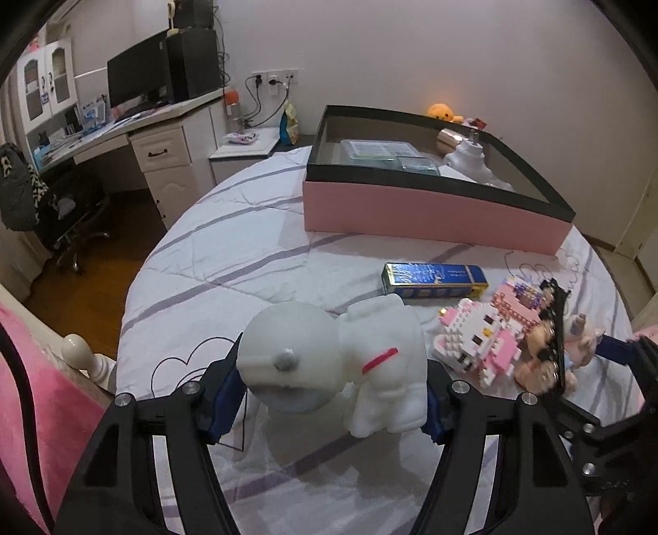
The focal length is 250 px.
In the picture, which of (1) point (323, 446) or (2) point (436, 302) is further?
(2) point (436, 302)

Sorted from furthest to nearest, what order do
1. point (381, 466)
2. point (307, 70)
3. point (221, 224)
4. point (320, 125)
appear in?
point (307, 70) > point (320, 125) > point (221, 224) > point (381, 466)

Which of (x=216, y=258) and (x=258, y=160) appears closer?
(x=216, y=258)

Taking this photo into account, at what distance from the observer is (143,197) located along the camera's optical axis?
1577mm

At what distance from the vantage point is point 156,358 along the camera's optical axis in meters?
0.120

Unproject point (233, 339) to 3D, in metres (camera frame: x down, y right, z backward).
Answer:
(0.038, -0.050, -0.132)

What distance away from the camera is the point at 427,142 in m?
0.325

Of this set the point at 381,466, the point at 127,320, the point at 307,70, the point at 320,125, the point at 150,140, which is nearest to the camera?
the point at 381,466

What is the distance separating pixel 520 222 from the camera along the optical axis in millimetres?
170

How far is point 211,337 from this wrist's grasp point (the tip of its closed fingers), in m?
0.064

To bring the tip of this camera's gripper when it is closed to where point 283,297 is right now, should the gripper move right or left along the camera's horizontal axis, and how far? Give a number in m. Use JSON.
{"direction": "left", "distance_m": 0.024}

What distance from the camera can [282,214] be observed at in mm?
211

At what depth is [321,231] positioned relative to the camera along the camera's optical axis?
197 millimetres

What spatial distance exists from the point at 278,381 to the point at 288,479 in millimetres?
59

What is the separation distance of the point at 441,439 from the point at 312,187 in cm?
16.3

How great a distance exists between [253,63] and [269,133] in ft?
1.357

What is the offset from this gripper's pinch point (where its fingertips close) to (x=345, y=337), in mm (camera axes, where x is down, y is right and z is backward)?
(-14, 7, 54)

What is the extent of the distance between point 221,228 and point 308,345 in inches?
6.20

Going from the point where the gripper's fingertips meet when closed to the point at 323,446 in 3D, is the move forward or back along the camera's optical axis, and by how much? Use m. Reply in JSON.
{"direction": "back", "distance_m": 0.035}

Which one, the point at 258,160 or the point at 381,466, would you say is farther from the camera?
the point at 258,160

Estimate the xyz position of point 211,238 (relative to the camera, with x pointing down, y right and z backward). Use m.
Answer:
(-0.026, -0.090, -0.189)

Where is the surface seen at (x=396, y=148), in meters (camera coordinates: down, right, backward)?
(-0.132, 0.079, -0.243)

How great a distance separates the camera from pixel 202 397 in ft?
0.227

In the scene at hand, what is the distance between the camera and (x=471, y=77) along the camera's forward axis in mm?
839

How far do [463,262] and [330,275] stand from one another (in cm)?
10.7

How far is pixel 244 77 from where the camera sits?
3.216ft

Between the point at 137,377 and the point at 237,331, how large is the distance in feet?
0.234
